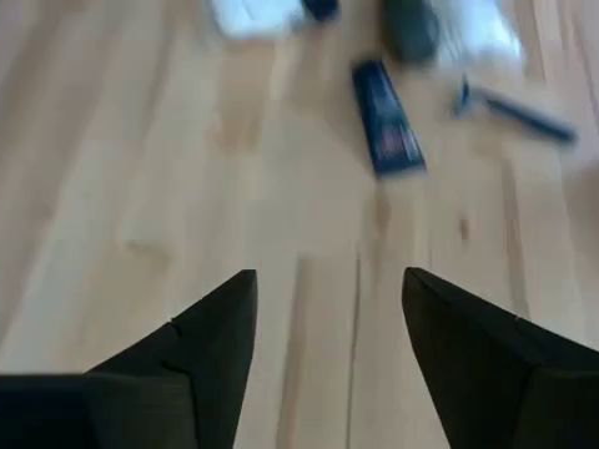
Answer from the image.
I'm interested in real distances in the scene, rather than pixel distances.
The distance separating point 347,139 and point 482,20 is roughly 7.2 inches.
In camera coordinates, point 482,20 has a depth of 14.9 inches.
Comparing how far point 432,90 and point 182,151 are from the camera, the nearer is point 182,151.
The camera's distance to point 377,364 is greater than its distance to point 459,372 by 7.7 inches.
